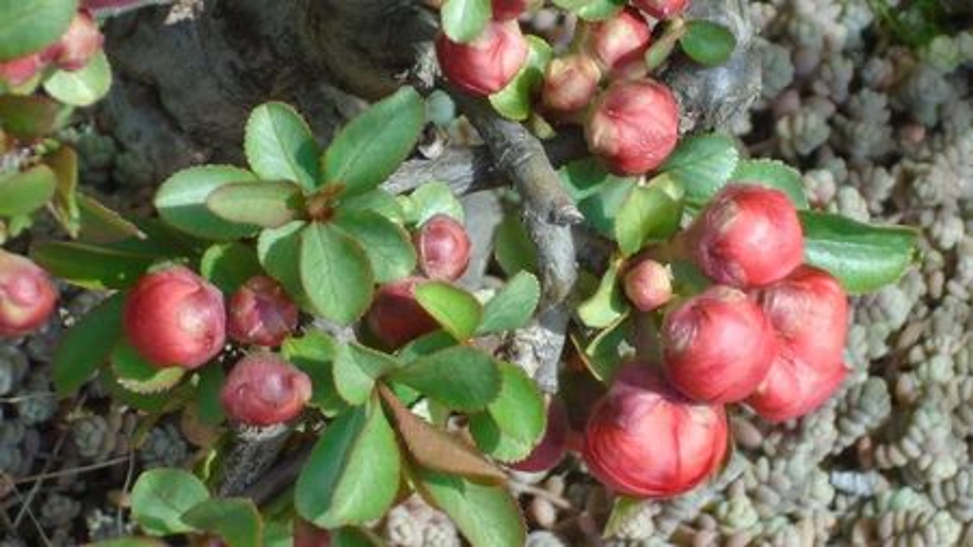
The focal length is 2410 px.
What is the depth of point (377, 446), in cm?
31.8
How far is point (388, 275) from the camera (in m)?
0.33
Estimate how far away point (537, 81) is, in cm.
36.2
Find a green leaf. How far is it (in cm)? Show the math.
Location: (351, 470)
Edges: (321, 526), (383, 414)
Apparent size = √((383 - 321)² + (526 - 414)²) = 128 px
True size ≈ 1.7 cm
Distance = focal length · true size / apparent size = 2410 · 1.7 / 128 = 32.0 cm
